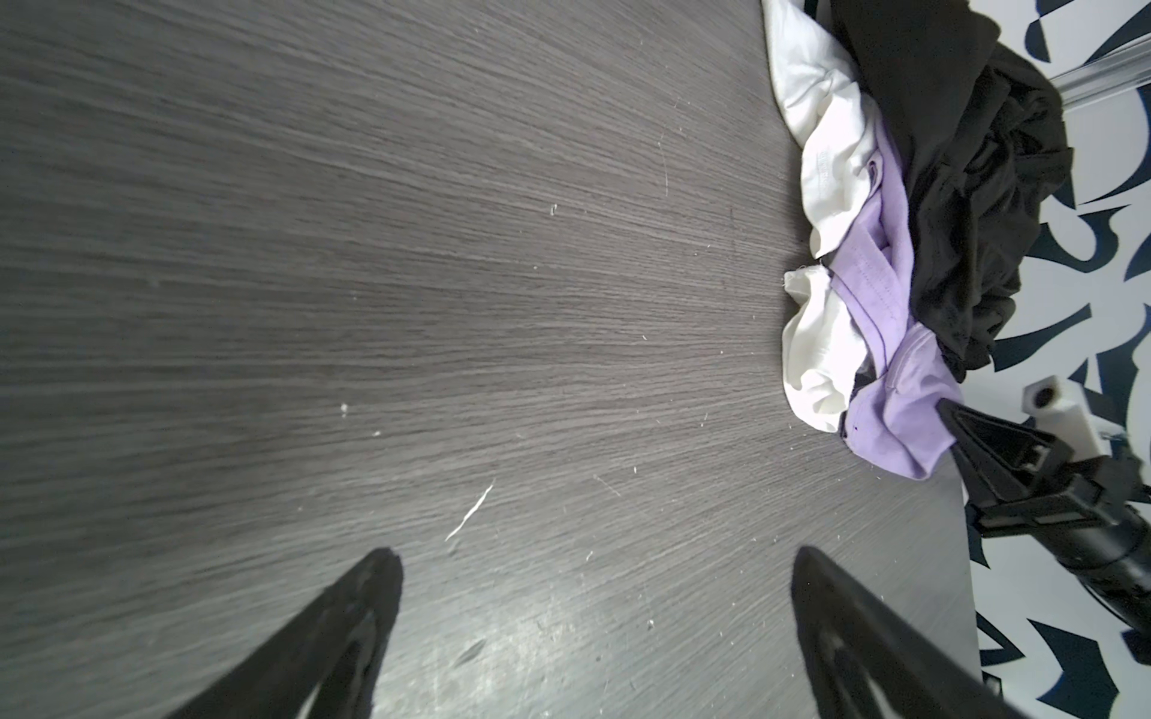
Would the part of the black garment seen at column 973, row 111 survive a crop that discards the left half of the image? Yes
If this photo were printed on thin paper and viewed from the back against a light, which side would the black garment seen at column 973, row 111 be on, right or left? Left
A crop window starts centred on the image; to move it farther from the white fabric garment seen at column 825, row 348, should it slide left or right? Left
